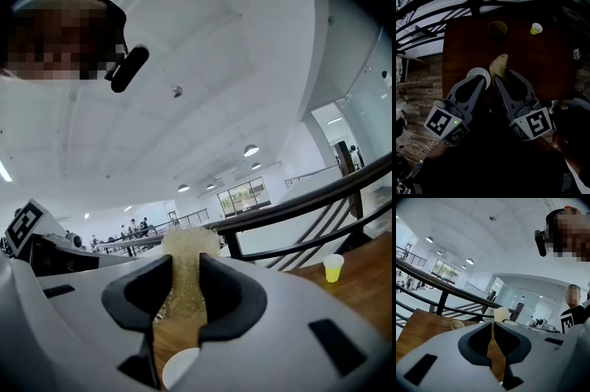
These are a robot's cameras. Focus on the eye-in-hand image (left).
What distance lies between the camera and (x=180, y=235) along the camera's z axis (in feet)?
0.36

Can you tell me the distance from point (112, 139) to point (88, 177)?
6.342 feet

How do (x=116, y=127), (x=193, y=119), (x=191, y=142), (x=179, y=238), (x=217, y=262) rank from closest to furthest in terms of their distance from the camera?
1. (x=217, y=262)
2. (x=179, y=238)
3. (x=116, y=127)
4. (x=193, y=119)
5. (x=191, y=142)

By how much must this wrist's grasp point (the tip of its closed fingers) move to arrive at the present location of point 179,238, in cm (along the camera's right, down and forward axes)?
(0.1, -1.2, 0.4)

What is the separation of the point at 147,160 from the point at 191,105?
2518 millimetres

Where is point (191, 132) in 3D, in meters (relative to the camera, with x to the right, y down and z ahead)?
(-0.113, -2.168, 3.638)

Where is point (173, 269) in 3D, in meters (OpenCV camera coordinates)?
(-0.020, 0.070, 0.096)

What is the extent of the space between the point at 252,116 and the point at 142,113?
3.63 meters

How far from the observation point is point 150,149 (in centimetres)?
370.8

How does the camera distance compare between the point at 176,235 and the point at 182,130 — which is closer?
the point at 176,235

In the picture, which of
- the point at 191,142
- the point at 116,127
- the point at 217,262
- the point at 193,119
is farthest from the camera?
the point at 191,142

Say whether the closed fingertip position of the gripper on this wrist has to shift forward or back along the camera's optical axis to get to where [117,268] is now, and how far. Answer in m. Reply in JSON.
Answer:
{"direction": "back", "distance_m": 0.041}

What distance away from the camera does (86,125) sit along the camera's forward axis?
182.1 cm

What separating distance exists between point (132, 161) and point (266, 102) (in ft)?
16.40

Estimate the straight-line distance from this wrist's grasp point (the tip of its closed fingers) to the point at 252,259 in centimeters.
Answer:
60.5

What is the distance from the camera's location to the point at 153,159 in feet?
13.93

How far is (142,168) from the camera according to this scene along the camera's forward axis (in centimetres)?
440.3

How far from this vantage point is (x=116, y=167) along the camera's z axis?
3.67 m

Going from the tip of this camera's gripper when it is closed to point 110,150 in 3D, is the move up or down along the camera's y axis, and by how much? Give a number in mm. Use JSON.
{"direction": "up", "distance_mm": 1489}

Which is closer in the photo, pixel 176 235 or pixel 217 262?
pixel 217 262

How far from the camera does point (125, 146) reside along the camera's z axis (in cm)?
304.9

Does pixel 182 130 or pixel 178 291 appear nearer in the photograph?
pixel 178 291

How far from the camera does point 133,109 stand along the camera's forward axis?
2169 mm

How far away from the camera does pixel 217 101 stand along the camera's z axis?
275.7 centimetres

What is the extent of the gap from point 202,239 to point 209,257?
0.076 ft

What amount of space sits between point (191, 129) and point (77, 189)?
4.60 meters

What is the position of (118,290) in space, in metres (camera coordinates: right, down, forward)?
(-0.038, 0.048, 0.040)
